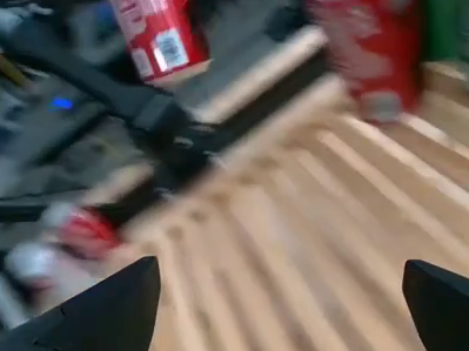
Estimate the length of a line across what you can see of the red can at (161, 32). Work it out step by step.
Physical size ≈ 5.4 cm
Endpoints: (128, 45), (189, 22)
Apparent size = √((189 − 128)² + (45 − 22)²) = 65 px
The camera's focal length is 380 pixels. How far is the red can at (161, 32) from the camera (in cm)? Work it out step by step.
Depth = focal length × physical size / apparent size = 380 × 5.4 / 65 = 31.6 cm
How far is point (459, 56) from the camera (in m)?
0.261
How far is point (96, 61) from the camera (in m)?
0.905
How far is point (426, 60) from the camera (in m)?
0.297
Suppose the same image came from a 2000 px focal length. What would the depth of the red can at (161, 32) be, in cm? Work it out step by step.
Depth = focal length × physical size / apparent size = 2000 × 5.4 / 65 = 166.2 cm
